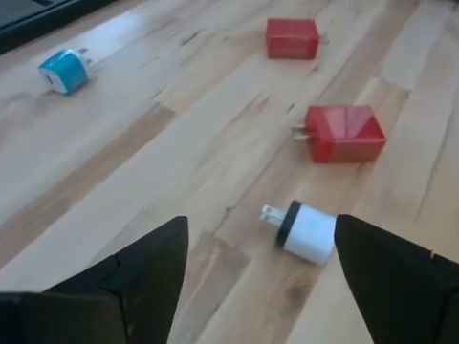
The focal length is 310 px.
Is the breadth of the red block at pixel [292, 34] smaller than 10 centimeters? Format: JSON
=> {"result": true}
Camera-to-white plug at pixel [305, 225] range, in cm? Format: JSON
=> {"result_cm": 20.0}
